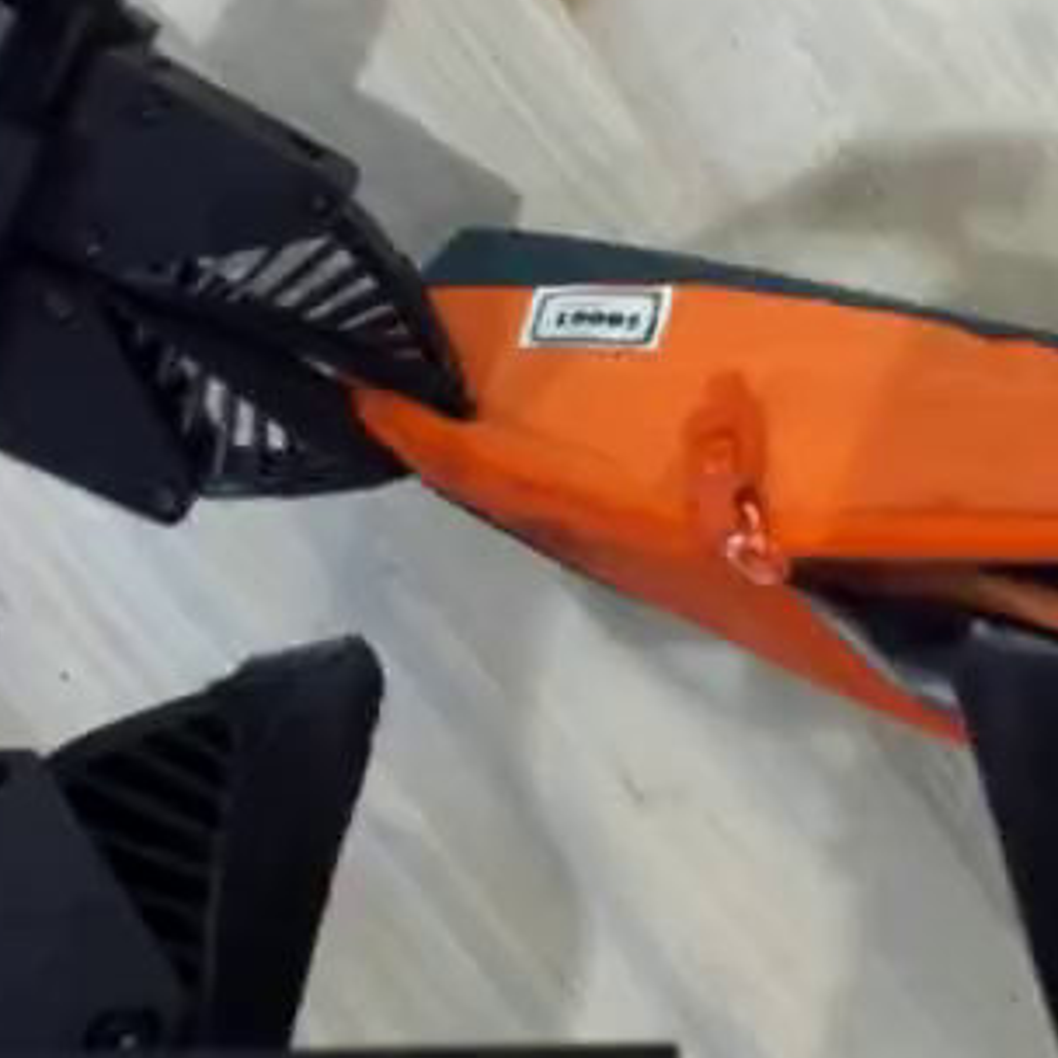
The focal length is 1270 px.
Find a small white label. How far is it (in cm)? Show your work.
Position in the image: (600, 318)
Edges: (530, 316), (666, 316)
Apparent size = 666 − 530 = 136 px
True size ≈ 3.5 cm
Distance = focal length × true size ÷ apparent size = 1270 × 3.5 ÷ 136 = 32.7 cm
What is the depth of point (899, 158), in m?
0.34
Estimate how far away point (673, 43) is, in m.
0.34
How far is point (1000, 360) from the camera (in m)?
0.31
